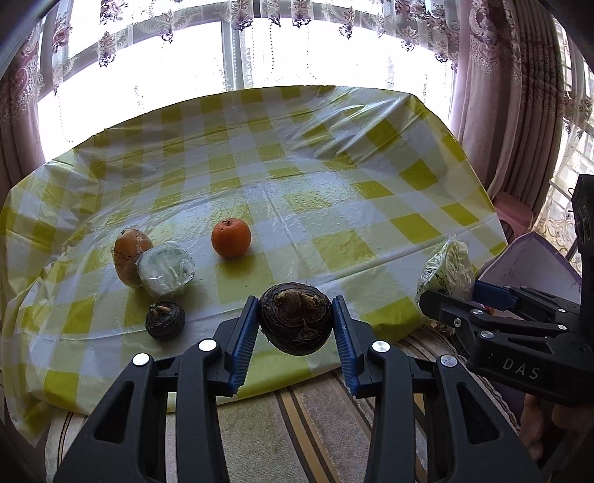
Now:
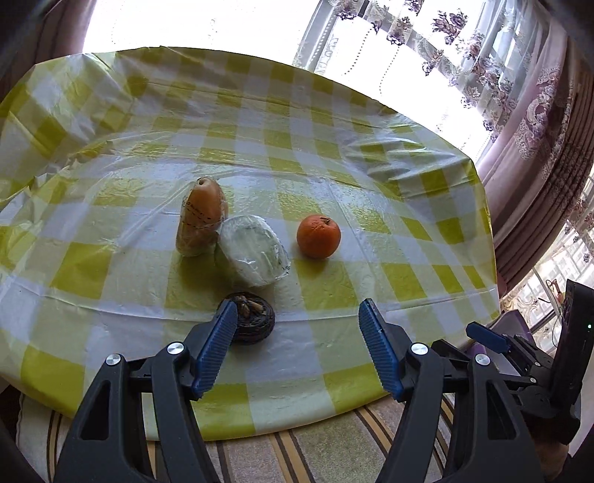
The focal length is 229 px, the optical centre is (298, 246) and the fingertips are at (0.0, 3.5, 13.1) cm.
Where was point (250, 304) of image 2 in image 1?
[158, 308]
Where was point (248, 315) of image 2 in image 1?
[157, 316]
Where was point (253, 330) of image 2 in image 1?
[162, 327]
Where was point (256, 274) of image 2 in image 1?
[163, 285]
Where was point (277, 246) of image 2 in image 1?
[184, 259]
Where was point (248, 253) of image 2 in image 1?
[158, 271]
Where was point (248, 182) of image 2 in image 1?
[187, 214]
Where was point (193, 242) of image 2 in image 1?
[128, 276]
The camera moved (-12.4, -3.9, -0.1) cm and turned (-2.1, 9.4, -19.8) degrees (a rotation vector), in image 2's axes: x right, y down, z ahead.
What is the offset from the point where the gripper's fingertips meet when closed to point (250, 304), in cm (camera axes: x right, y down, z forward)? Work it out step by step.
Same point in image 1: (158, 308)
Lens distortion: too large to triangulate
Depth ~ 14.6 cm
Right of the camera = (x - centre x) * depth / focal length = (250 - 298) * 14.6 / 229 = -3.1 cm
Down from the camera = (y - centre y) * depth / focal length = (304 - 246) * 14.6 / 229 = 3.7 cm
Offset = (right, down, depth) - fingertips = (-3.1, 3.7, 14.6) - (0.0, 3.5, 13.1) = (-3.1, 0.2, 1.5) cm
Between the fingers? maybe
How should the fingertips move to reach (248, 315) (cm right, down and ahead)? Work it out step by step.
Same point in image 1: (157, 316)
Lens distortion: too large to triangulate
Depth ~ 14.3 cm
Right of the camera ~ -3.3 cm
Down from the camera ~ 4.5 cm
Offset = (right, down, depth) - fingertips = (-3.3, 4.5, 14.3) - (0.0, 3.5, 13.1) = (-3.3, 1.0, 1.2) cm
Between the fingers? maybe
